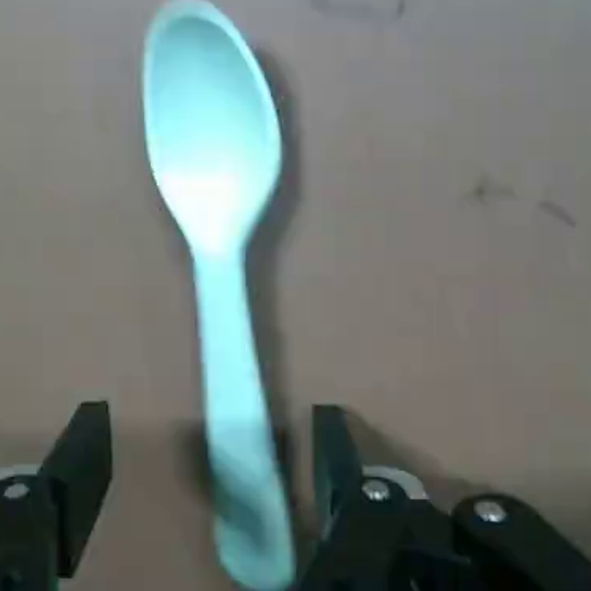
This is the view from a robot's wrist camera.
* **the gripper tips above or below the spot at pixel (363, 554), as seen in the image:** above
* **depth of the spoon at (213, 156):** 13.9 centimetres
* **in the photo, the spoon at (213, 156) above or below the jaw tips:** above
